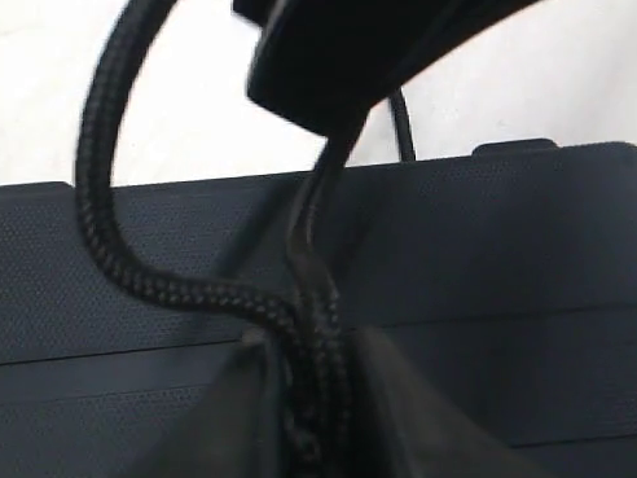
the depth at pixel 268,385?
9.4 cm
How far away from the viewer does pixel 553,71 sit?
31.3 cm
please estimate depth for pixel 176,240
19.4 cm
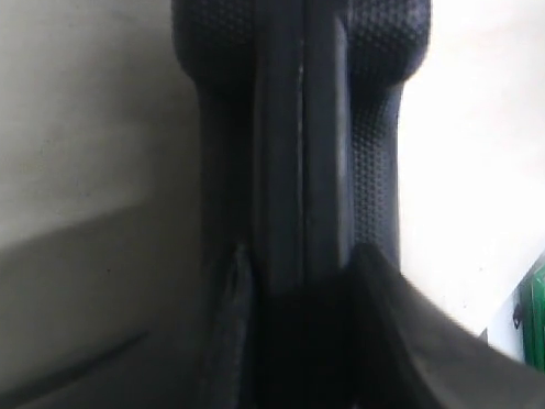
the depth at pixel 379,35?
11.5 cm
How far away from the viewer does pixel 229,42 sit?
11.3 cm
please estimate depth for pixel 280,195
10.9 cm
